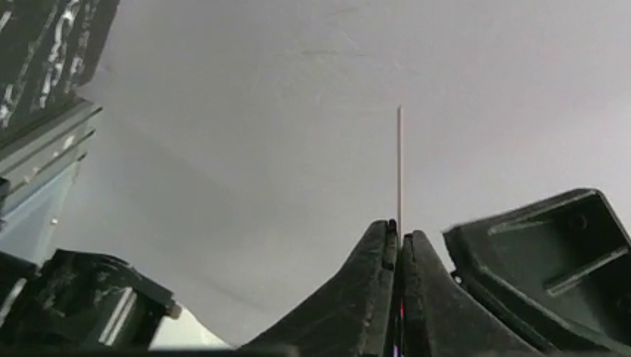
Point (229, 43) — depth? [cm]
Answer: Roughly 66.1 centimeters
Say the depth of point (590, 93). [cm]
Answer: Roughly 65.5 centimeters
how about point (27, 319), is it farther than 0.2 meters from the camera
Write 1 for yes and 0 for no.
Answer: 1
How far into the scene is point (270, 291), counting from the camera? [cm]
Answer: Roughly 76.3 centimeters
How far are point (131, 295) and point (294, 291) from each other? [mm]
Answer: Roughly 344 millimeters
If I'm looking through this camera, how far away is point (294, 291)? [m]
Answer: Roughly 0.762 meters
